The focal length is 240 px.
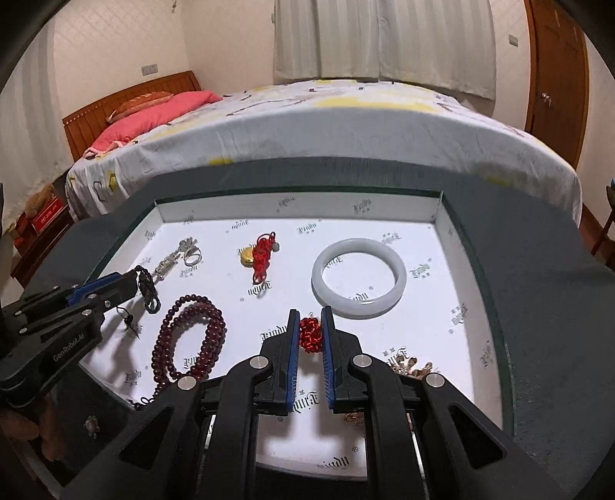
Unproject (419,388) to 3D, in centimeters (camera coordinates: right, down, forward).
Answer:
(3.6, 4.4, 6.4)

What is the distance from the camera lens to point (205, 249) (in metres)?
0.214

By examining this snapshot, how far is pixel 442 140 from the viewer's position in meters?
0.321

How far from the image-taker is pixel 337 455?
0.088 meters

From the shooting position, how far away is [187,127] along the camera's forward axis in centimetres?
50.7

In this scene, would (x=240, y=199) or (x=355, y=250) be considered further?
(x=240, y=199)

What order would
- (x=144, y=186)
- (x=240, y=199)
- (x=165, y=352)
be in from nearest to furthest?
(x=165, y=352), (x=240, y=199), (x=144, y=186)

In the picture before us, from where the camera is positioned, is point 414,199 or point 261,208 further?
point 261,208

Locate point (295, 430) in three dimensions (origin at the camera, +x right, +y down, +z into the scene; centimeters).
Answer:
(-0.9, 9.2, 10.1)

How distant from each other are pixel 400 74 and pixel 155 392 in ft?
6.033

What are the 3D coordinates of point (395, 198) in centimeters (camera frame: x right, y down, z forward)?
(7.7, -5.4, 20.0)

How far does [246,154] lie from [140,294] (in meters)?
0.360

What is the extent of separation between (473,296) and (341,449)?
122mm

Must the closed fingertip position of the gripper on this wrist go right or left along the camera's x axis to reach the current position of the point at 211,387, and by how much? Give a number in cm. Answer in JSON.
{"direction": "left", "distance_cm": 3.6}

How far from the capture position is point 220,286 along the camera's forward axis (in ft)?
0.585

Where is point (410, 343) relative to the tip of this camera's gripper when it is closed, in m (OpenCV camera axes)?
(0.060, 0.016, 0.001)

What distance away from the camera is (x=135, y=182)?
0.565 metres

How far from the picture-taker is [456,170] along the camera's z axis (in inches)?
13.21

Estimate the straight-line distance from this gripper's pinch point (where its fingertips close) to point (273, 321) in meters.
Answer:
0.035

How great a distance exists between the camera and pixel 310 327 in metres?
0.121

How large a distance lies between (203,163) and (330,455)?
0.562 meters

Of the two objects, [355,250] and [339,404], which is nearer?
[339,404]

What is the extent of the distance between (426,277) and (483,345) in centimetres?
7.2

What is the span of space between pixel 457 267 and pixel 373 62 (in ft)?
5.553

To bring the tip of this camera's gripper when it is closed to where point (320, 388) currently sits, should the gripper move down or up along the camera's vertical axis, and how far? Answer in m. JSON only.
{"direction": "down", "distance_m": 0.036}

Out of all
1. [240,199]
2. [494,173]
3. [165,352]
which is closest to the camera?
[165,352]

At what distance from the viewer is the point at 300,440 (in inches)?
3.79
